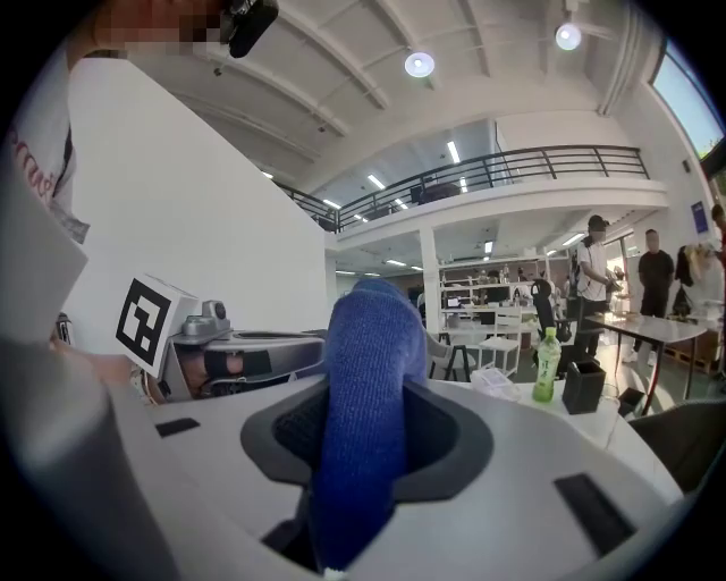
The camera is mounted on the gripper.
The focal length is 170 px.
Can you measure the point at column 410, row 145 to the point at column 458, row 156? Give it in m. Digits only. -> 1.68
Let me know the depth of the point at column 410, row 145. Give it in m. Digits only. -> 4.30
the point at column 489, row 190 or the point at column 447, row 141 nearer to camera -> point at column 489, row 190
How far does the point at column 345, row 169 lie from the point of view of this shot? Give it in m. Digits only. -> 4.43
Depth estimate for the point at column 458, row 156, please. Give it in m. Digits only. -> 4.35
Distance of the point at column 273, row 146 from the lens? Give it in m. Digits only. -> 4.37
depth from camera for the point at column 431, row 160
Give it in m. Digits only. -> 4.79
